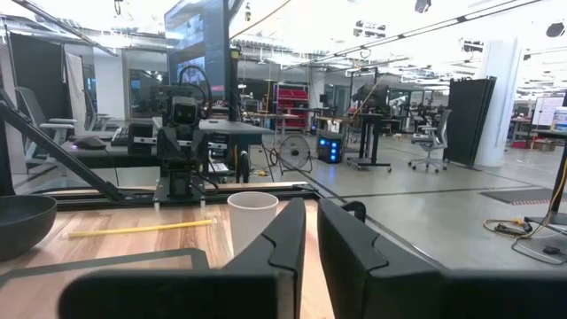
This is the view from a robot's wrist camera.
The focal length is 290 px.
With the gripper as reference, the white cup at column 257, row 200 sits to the left.
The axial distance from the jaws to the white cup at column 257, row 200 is 35 centimetres.
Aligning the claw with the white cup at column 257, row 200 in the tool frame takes 6 centimetres to the left and 18 centimetres down.
